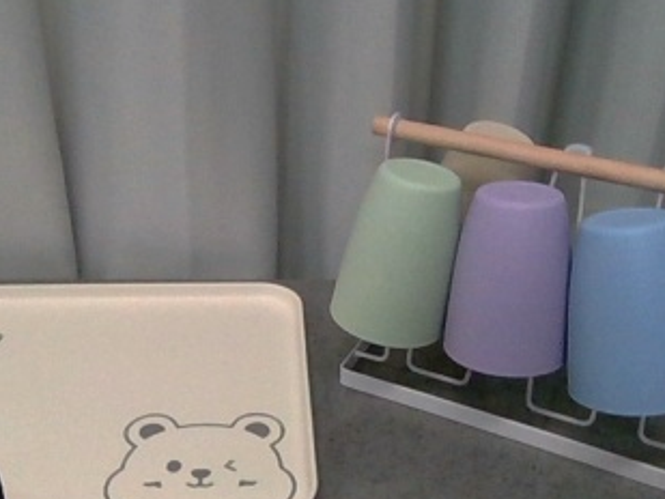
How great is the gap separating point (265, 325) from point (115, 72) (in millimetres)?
231

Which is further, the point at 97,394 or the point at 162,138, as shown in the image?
the point at 162,138

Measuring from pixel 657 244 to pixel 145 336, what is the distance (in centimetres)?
37.9

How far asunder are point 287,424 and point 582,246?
223 mm

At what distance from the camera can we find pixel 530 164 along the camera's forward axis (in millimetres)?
548

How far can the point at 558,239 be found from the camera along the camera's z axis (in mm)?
520

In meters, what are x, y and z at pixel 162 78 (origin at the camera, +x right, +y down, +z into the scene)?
(-0.131, -0.131, 0.661)

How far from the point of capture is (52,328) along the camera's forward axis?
67.4cm

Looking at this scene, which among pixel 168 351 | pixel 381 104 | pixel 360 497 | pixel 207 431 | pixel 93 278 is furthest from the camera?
pixel 93 278

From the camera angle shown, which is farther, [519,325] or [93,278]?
[93,278]

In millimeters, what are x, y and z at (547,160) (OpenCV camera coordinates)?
(131, -54, 541)

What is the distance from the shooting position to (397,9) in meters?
0.66

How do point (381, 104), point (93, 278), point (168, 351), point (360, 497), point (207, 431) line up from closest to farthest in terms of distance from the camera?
1. point (360, 497)
2. point (207, 431)
3. point (168, 351)
4. point (381, 104)
5. point (93, 278)

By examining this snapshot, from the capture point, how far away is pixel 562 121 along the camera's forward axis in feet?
2.48

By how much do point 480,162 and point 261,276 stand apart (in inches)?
10.44

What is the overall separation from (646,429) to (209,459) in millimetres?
288

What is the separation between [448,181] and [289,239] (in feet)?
0.82

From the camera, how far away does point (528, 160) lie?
54.8 centimetres

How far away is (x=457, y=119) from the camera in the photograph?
0.73 meters

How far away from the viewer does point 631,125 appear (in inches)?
28.47

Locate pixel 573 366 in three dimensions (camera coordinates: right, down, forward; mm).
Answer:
(145, 71, 526)

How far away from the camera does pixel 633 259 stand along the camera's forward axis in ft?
1.61

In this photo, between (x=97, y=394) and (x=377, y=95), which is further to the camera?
(x=377, y=95)
